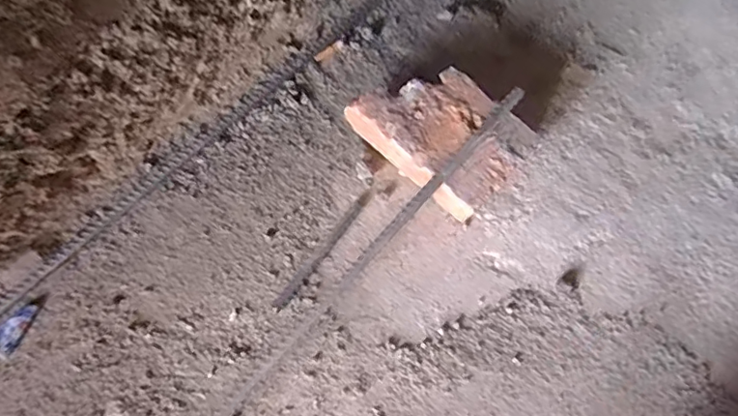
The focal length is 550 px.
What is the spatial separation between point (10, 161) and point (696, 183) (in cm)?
60.6

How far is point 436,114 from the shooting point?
1.623 feet

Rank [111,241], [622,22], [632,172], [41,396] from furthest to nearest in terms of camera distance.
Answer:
[622,22]
[632,172]
[111,241]
[41,396]

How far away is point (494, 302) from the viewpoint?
0.487 m

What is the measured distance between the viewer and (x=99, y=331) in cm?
46.2

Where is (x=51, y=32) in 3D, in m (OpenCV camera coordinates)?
(-0.208, -0.115, 0.359)

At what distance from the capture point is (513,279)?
1.630ft

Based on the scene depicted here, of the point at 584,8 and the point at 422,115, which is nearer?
the point at 422,115

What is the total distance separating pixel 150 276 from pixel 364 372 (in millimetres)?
205

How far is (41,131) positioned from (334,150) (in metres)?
0.246

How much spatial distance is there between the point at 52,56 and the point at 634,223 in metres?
0.505

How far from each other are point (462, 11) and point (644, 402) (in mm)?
427

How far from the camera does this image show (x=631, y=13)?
628mm

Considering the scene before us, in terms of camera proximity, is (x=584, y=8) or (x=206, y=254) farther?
(x=584, y=8)

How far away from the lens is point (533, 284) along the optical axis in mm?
494

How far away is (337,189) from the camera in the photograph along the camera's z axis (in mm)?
520

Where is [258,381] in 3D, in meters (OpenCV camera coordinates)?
(-0.092, 0.144, 0.456)

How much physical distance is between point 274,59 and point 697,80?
1.501ft

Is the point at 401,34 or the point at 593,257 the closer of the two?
the point at 593,257

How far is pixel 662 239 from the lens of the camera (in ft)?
1.698

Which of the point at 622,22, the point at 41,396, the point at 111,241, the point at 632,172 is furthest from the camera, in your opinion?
the point at 622,22

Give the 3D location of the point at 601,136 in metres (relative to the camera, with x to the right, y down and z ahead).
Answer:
(0.236, -0.072, 0.556)

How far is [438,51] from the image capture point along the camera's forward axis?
1.936ft
